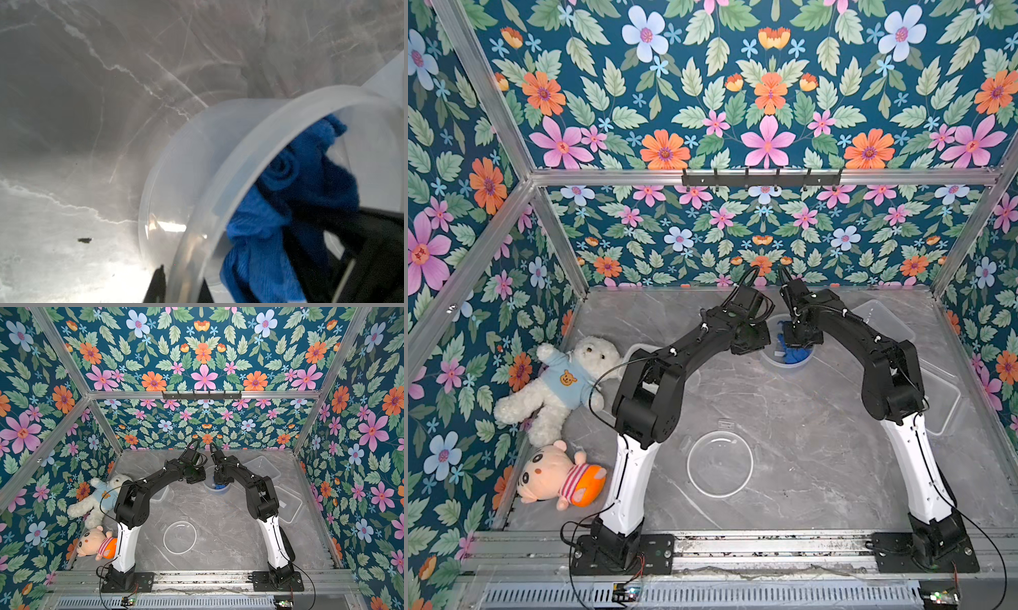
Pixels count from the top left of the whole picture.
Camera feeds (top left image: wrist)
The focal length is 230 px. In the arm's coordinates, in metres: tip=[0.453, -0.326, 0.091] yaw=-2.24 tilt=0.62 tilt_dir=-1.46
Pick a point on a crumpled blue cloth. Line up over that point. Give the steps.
Crumpled blue cloth: at (265, 272)
Where the gripper would land: (136, 224)
Error right in the picture ≈ 0.061 m
Error up in the picture ≈ -0.019 m
Picture right, in the arm's axes = (cos(yaw), sin(yaw)) = (cos(-2.24), sin(-2.24)) = (-0.620, -0.784)
Picture up, in the arm's axes = (-sin(yaw), cos(yaw)) = (0.784, -0.620)
Move = error right · picture right + error up · picture up = 0.061 · (-0.620, -0.784) + (-0.019) · (0.784, -0.620) = (-0.053, -0.036) m
New position = tip + move = (0.453, -0.326) + (-0.053, -0.036) = (0.400, -0.362) m
Length of the move = √((-0.053)² + (-0.036)²) = 0.064 m
Lined up to begin with (within 0.02 m)? 0.064 ≥ 0.02, so no
